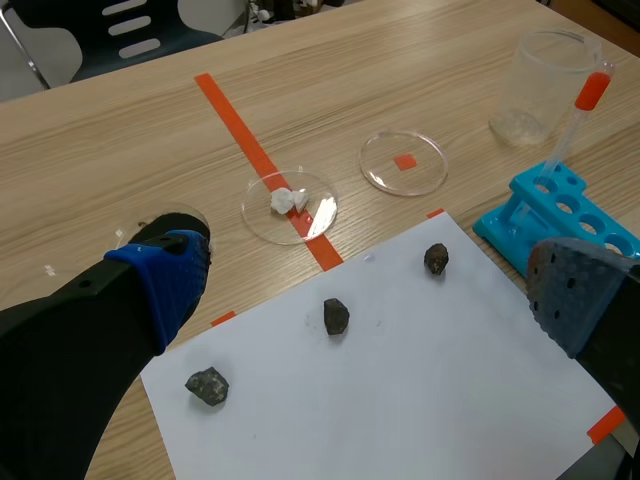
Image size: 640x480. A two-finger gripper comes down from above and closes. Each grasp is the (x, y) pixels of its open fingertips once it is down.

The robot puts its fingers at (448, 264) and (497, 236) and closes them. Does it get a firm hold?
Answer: No

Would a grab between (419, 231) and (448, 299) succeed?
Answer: Yes

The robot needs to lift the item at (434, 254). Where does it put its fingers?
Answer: [[416, 272], [452, 255]]

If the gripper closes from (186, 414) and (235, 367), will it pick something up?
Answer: Yes

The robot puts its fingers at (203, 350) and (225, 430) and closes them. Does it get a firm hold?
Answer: Yes

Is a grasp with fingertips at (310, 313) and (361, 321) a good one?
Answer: Yes

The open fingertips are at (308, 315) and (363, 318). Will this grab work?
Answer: Yes

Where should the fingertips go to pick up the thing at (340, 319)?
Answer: [[310, 317], [362, 318]]

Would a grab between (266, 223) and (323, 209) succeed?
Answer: No

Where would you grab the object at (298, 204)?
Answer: [[255, 199], [323, 211]]

